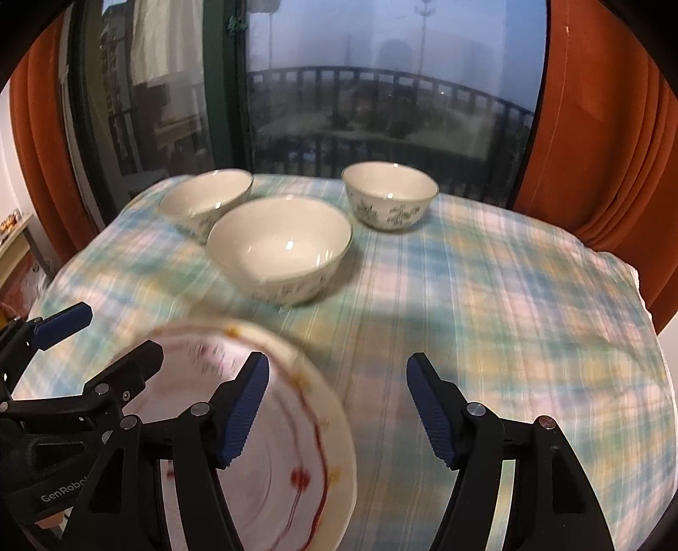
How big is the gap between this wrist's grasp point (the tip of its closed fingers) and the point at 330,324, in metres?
0.106

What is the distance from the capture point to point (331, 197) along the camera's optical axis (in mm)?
395

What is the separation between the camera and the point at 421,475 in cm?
14.5

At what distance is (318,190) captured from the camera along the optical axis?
0.408 meters

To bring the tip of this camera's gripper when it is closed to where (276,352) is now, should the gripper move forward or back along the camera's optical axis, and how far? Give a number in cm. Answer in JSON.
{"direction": "forward", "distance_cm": 3.6}

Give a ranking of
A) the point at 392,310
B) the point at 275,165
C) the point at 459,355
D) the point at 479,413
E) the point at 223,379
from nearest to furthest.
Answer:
1. the point at 479,413
2. the point at 223,379
3. the point at 459,355
4. the point at 392,310
5. the point at 275,165

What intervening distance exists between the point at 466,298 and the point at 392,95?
0.477 meters

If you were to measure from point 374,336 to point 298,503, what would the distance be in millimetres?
155

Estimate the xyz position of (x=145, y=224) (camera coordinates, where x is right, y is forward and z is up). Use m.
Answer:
(-0.327, 0.348, 0.112)

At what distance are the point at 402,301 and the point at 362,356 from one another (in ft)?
0.247

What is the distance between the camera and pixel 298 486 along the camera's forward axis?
106 millimetres

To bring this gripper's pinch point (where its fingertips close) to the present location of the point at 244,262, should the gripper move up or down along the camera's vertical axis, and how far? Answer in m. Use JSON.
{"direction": "up", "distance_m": 0.064}

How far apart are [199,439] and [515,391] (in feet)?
0.803

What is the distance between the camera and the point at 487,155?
0.489 m

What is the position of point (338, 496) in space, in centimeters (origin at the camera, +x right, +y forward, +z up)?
(0.1, 10.6, -10.7)

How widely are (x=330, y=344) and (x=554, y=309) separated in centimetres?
29.4

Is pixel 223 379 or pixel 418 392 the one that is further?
pixel 223 379

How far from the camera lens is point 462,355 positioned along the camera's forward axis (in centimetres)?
21.5

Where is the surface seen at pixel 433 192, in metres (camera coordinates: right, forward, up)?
(0.119, 0.291, 0.121)

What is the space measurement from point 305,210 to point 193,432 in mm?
227

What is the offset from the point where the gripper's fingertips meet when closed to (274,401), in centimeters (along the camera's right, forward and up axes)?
(-3.7, 1.0, -2.8)

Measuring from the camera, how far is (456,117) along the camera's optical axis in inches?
17.66

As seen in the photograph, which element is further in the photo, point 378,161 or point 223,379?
point 378,161

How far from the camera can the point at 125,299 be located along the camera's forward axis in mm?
238

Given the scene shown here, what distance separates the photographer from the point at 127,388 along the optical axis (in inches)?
3.14

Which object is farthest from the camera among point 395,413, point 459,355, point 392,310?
point 392,310

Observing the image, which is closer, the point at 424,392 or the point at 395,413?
the point at 424,392
